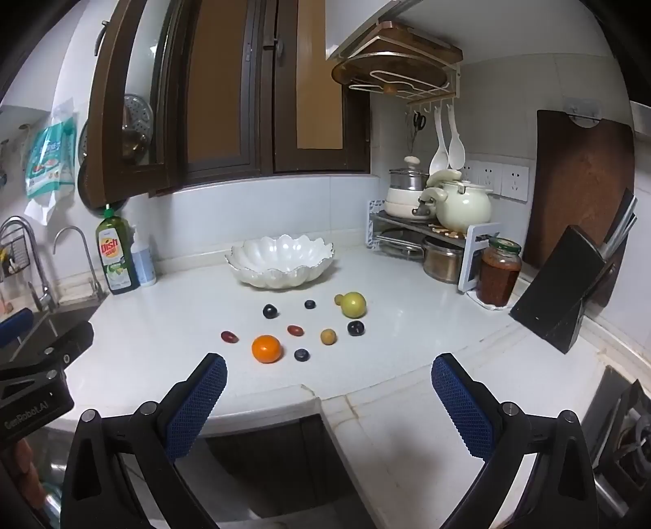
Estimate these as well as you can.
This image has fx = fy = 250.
- The spot at x=372, y=433 — depth?
- 9.7 inches.
- Tell me the distance from the viewpoint to the spot at x=158, y=341.
- 15.2 inches.
- Hey, which is nearer the camera, the spot at x=270, y=113 or the spot at x=444, y=192?
- The spot at x=444, y=192.
- What is the true 3D distance from the spot at x=451, y=269 to the spot at x=270, y=113?
- 28.7 inches.
- Estimate the camera's range to the spot at x=466, y=261.
- 19.6 inches.
- I want to know how far the spot at x=209, y=154 is from the camera.
- 28.9 inches.
- Would you say the spot at x=451, y=269 sits under 13 inches away from the camera? Return a boolean.
- False
